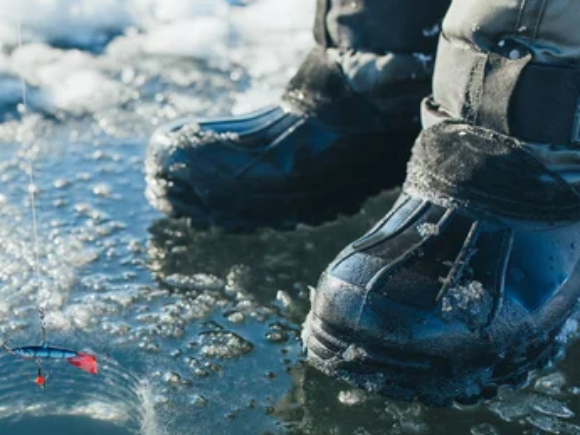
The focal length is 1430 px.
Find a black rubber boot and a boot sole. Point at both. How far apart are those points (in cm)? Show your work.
Black rubber boot: pixel (288, 155), depth ≈ 118.8 cm
Boot sole: pixel (436, 370), depth ≈ 95.9 cm
Gap in the image plane ≈ 17.7 cm
Depth gap = 118.8 − 95.9 = 22.9 cm
Distance = √(gap in the image plane² + depth gap²) = √(17.7² + 22.9²) = 28.9 cm
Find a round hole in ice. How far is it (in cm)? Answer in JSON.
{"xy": [31, 417], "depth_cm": 100.3}
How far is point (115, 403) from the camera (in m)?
1.00
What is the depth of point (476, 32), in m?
0.99
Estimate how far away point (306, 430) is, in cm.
95.5
